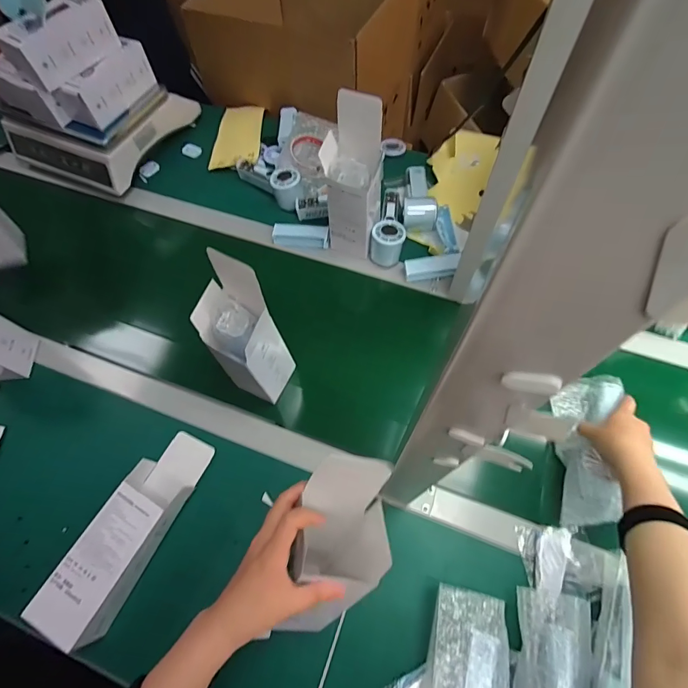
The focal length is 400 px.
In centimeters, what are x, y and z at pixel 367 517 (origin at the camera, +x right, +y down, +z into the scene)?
(2.4, 17.6, 40.5)

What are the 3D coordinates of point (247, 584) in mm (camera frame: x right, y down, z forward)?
(-81, 204, 338)

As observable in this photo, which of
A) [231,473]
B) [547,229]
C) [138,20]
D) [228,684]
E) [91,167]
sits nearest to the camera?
[547,229]

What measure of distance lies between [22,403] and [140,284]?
1.575 feet

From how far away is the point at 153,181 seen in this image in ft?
2.750

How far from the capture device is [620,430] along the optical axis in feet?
1.590

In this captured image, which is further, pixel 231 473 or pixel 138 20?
pixel 138 20

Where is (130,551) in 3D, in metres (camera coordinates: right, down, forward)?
(-0.247, 0.240, 0.462)

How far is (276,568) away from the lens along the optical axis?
339mm

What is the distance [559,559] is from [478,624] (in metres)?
0.139

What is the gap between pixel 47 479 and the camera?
57.0 cm

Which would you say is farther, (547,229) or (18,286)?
(18,286)

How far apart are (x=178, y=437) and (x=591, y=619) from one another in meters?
0.572

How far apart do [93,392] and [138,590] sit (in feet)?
0.958

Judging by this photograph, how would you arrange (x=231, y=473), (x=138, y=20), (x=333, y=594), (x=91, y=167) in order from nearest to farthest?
(x=333, y=594) < (x=231, y=473) < (x=91, y=167) < (x=138, y=20)

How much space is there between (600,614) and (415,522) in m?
0.223

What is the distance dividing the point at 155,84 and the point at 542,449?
95.2 cm

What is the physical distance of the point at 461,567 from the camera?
1.640 feet

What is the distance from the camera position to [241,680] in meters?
0.459

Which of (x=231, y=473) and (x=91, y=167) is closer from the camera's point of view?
(x=231, y=473)

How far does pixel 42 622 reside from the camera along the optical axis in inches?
16.99

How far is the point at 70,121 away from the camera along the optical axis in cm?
73.0

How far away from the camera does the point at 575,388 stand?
58.1cm
